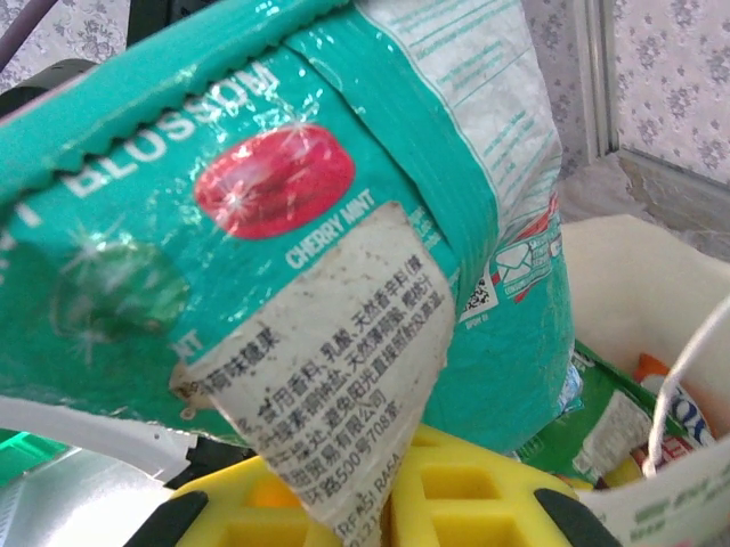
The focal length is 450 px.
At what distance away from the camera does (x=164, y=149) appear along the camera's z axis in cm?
4.9

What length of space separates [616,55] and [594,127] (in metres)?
0.127

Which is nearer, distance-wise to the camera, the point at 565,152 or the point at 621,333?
the point at 621,333

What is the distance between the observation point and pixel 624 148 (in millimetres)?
784

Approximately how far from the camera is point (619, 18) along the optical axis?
0.659m

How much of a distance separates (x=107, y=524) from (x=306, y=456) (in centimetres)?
74.8

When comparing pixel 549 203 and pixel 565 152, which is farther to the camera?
pixel 565 152

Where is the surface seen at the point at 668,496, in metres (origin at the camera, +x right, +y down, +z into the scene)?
(0.150, 0.110, 0.218)

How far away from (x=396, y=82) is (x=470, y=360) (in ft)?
0.193

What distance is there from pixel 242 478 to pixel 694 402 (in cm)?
41.0

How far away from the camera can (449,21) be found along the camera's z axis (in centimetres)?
6.8

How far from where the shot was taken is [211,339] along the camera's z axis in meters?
0.048

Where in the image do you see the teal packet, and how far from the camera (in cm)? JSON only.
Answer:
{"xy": [342, 114], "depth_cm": 5.7}

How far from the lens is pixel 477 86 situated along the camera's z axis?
0.072 meters

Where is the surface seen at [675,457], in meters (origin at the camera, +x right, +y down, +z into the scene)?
(0.241, 0.143, 0.344)

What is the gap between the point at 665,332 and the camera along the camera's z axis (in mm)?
355

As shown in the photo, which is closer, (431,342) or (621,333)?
(431,342)

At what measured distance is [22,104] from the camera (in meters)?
0.233
